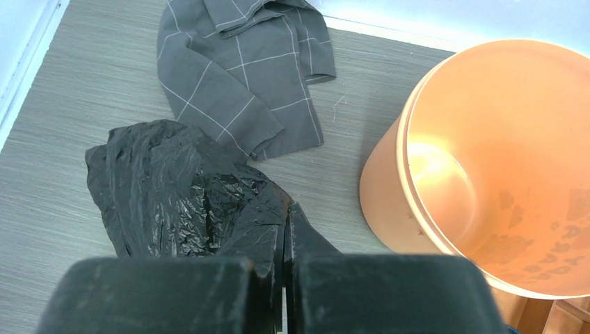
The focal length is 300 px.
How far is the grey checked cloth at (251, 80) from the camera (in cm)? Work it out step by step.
True span ≈ 28.2 cm
Edge pixels: (160, 80), (325, 80)
Apparent span = 325 − 160 = 165 px
Distance = focal length × true span / apparent span = 300 × 28.2 / 165 = 51.3 cm
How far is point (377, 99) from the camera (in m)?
0.538
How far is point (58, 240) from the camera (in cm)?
47.5
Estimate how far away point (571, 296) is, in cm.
23.9
